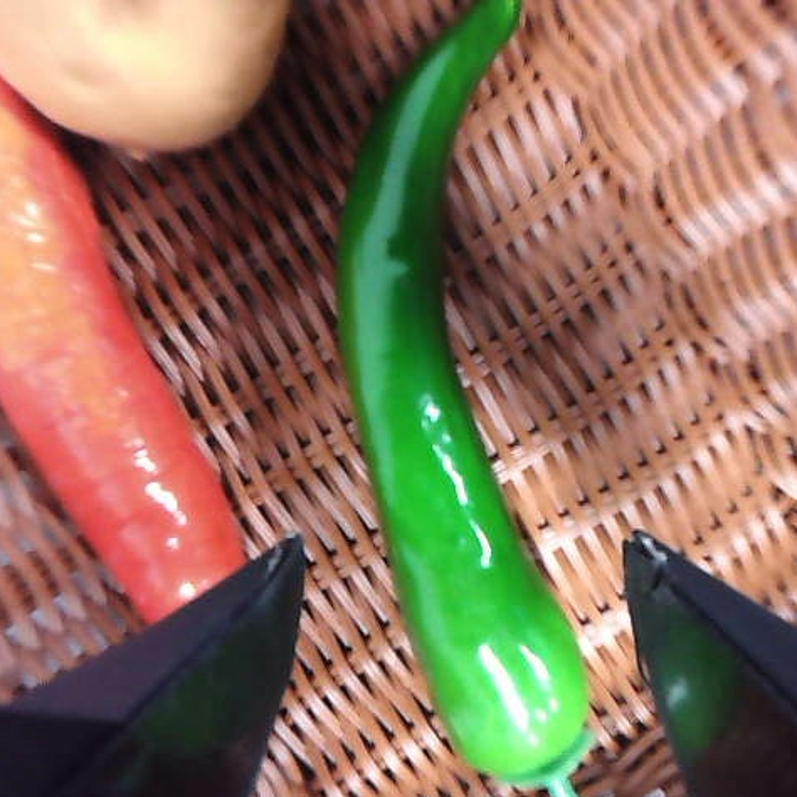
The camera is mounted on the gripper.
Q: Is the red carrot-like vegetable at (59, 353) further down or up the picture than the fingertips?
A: Up.
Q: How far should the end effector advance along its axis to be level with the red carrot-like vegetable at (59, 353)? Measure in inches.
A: About 0.8 inches.
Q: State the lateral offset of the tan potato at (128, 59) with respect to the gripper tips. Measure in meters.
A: 0.054 meters left.
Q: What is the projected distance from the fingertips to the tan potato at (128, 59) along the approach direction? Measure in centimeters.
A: About 1.9 centimeters.
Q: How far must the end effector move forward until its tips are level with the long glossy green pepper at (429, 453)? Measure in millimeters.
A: About 19 millimeters.
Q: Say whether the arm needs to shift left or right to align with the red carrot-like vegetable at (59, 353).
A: Left.
